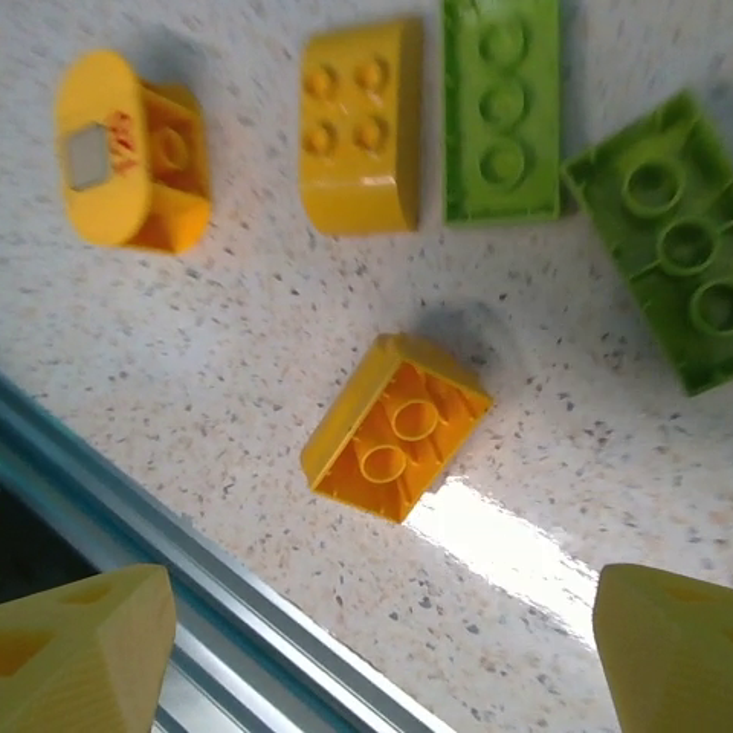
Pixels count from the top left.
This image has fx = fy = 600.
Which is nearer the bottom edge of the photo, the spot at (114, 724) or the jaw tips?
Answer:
the spot at (114, 724)
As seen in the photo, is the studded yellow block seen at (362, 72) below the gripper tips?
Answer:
no
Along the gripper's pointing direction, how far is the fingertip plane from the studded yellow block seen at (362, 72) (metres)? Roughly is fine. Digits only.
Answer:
0.12
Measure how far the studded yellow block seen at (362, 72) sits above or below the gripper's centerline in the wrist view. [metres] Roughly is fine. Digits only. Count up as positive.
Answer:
0.07
